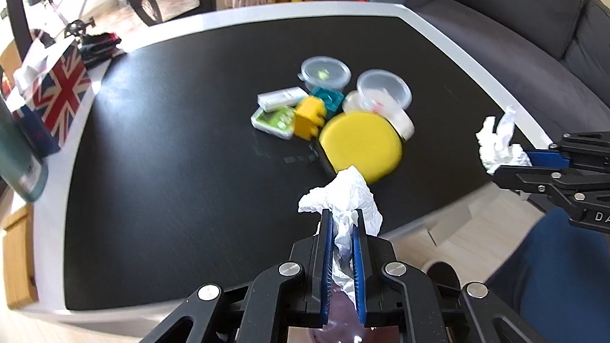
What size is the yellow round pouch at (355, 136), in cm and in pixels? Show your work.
Physical span ≈ 7.0 cm
Edge pixels: (341, 114), (381, 177)
Apparent span = √((381 - 341)² + (177 - 114)²) = 75 px
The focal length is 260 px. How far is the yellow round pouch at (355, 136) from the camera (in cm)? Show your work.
Depth = focal length · physical span / apparent span = 260 · 7.0 / 75 = 24.3 cm
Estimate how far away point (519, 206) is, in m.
0.828
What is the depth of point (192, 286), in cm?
15.9
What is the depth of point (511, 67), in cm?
58.1
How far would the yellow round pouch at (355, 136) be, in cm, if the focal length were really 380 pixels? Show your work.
Depth = focal length · physical span / apparent span = 380 · 7.0 / 75 = 35.5 cm
